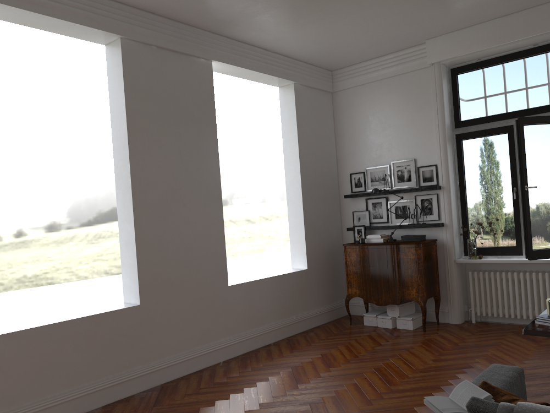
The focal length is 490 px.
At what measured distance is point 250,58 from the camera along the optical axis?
21.4ft

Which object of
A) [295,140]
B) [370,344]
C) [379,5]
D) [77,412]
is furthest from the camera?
[295,140]

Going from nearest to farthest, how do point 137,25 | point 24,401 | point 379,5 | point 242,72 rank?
point 24,401, point 137,25, point 379,5, point 242,72

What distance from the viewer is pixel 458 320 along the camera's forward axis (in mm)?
6823

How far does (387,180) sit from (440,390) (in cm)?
361

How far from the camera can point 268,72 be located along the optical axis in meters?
6.81

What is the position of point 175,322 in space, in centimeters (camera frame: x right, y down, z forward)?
(-110, 128, 534)

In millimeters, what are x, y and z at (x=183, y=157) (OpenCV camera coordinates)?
(-1046, -565, 5609)

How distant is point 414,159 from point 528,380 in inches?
139

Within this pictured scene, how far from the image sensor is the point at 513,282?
6.53 metres

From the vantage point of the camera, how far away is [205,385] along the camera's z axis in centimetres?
498

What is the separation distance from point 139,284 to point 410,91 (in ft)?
15.5

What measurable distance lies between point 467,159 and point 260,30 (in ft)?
11.2

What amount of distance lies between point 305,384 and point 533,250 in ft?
10.9

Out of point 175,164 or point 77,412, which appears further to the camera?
point 175,164

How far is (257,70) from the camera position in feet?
21.8

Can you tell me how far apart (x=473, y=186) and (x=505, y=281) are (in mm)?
1377

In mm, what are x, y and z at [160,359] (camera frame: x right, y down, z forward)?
(-1219, 1636, 5163)

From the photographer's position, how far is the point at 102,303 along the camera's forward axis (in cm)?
1380

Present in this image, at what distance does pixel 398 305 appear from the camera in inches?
267

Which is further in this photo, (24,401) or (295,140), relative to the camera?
(295,140)

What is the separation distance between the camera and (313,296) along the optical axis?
7303 mm

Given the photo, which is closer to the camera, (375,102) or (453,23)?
(453,23)
